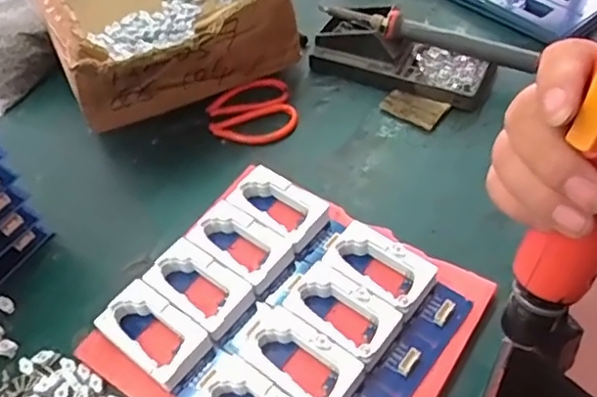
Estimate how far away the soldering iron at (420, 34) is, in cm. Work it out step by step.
Edge pixels: (320, 9), (539, 57)
True size across the view ≈ 20.0 cm
Apparent size = √((539 - 320)² + (57 - 9)²) = 224 px
Focal length ≈ 610 px
Depth = focal length × true size / apparent size = 610 × 20.0 / 224 = 54.5 cm
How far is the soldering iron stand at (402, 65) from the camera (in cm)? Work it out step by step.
Edge pixels: (313, 42), (491, 89)
True size across the view ≈ 16.6 cm
Apparent size = √((491 - 313)² + (89 - 42)²) = 184 px
Depth = focal length × true size / apparent size = 610 × 16.6 / 184 = 55.0 cm
